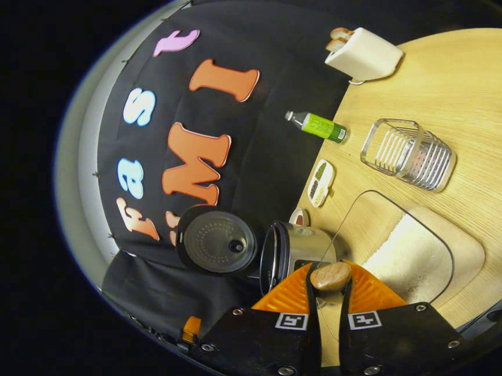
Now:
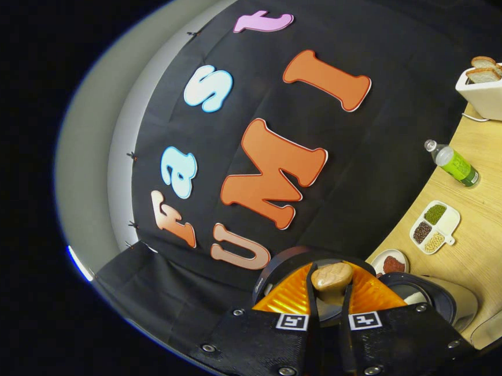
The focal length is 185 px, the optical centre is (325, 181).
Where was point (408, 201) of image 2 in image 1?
[310, 164]
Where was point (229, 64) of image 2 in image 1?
[151, 84]
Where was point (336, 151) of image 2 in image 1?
[237, 134]
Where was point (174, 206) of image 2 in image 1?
[135, 207]
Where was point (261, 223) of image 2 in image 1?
[196, 203]
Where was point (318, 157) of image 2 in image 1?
[224, 142]
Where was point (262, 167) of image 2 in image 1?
[186, 159]
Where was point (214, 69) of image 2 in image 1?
[142, 90]
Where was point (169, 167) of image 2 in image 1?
[124, 176]
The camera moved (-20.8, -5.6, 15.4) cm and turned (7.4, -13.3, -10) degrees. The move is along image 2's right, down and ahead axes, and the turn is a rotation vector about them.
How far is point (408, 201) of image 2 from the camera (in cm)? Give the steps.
Match in image 1: (310, 164)
Lens distortion: too large to triangulate
Estimated depth ≈ 68.2 cm
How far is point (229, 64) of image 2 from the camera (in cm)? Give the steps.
Match in image 1: (151, 84)
Lens distortion: too large to triangulate
Estimated depth ≈ 52.2 cm
